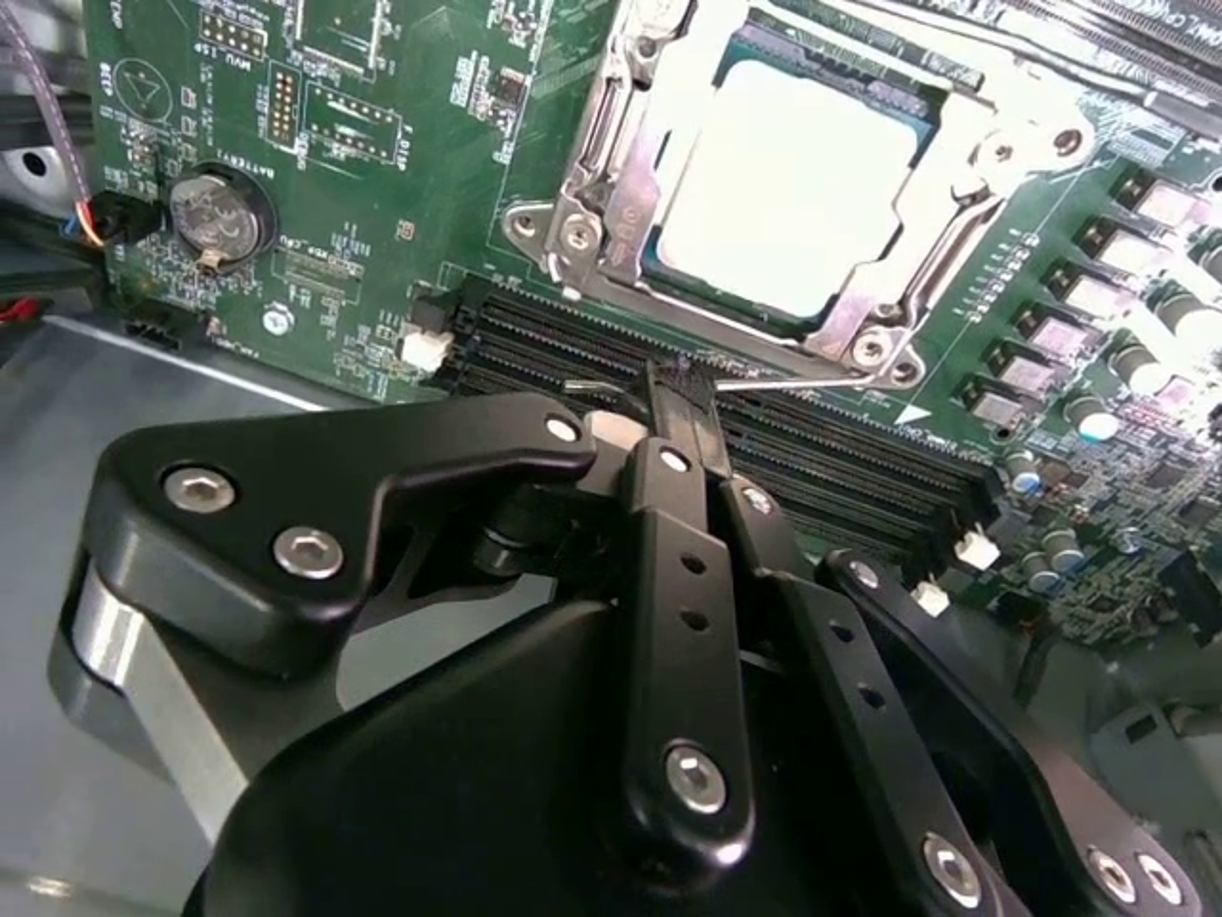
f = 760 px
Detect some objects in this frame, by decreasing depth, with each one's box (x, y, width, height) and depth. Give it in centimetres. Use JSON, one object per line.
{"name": "cylindrical capacitor", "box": [1022, 552, 40, 42], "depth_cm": 20.3}
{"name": "cylindrical capacitor", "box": [1043, 529, 43, 46], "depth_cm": 19.7}
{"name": "black RAM slot", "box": [433, 279, 566, 300], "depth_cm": 19.6}
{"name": "cylindrical capacitor", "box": [1002, 451, 39, 44], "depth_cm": 18.2}
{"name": "cylindrical capacitor", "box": [1065, 395, 54, 48], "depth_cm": 17.1}
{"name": "cylindrical capacitor", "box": [1109, 344, 63, 53], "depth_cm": 16.3}
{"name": "green motherboard", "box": [86, 0, 1136, 644], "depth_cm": 15.9}
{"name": "cylindrical capacitor", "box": [1155, 294, 67, 56], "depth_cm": 15.5}
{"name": "metal CPU socket bracket", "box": [502, 0, 592, 390], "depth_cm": 13.7}

